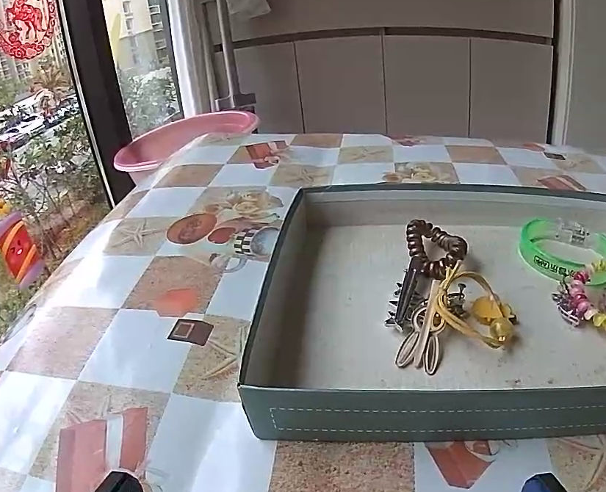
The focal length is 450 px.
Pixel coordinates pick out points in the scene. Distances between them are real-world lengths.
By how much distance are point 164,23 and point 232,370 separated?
5.188 ft

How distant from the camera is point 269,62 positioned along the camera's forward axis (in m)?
1.477

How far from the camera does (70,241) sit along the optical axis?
1084mm

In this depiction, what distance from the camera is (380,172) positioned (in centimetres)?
46.2

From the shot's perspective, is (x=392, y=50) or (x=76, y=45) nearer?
(x=76, y=45)

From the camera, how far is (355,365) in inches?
9.02

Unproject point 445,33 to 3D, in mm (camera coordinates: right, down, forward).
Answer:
(444, -725, 1335)

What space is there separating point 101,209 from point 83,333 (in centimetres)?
107.6

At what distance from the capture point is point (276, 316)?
9.80 inches

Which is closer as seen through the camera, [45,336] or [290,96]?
[45,336]

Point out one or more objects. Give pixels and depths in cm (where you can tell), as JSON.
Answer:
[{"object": "green bangle", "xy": [566, 255]}, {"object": "yellow flower tie", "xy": [489, 310]}, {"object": "shallow grey-green box", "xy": [504, 411], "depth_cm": 16.6}, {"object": "pink basin", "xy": [188, 138]}, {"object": "brown spiral hair tie", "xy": [434, 248]}]

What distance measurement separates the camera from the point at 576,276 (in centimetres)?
24.6

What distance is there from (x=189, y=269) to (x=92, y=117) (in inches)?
40.90

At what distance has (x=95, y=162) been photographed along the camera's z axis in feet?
3.940

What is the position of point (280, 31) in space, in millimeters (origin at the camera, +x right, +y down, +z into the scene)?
(-84, -735, 1416)

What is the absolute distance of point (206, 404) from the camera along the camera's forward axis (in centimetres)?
21.8

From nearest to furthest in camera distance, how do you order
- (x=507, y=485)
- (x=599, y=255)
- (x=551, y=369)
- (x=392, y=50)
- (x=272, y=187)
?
(x=507, y=485)
(x=551, y=369)
(x=599, y=255)
(x=272, y=187)
(x=392, y=50)

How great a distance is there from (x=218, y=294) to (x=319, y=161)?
25.8cm
